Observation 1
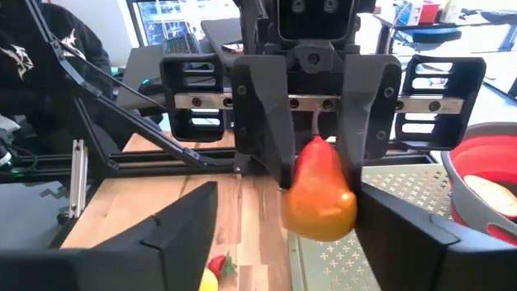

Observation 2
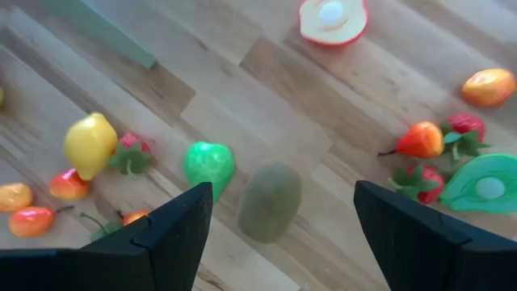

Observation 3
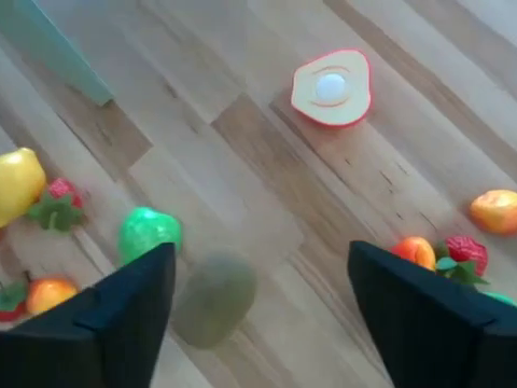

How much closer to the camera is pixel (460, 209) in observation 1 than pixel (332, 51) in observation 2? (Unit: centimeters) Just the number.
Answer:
3.7
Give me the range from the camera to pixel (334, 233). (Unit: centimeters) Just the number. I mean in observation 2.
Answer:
24.1
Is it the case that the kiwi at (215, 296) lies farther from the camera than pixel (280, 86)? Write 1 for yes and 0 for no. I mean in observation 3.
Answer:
0
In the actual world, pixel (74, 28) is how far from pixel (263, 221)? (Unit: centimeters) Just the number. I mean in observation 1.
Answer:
116.3
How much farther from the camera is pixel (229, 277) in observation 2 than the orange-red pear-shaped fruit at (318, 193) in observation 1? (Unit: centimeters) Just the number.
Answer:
16.4
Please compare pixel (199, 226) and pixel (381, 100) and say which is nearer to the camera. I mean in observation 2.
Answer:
pixel (199, 226)
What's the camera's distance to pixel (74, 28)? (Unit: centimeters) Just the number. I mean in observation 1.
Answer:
110.0
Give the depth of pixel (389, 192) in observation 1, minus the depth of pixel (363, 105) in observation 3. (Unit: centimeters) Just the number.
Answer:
8.7
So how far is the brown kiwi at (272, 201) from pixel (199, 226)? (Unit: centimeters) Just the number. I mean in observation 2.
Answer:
12.4
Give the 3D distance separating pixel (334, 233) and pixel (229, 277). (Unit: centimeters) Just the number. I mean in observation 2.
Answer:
11.0
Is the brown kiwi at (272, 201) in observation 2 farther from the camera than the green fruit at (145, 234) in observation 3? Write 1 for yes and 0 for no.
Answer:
0
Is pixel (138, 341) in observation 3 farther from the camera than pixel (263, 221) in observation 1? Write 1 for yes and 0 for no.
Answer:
0
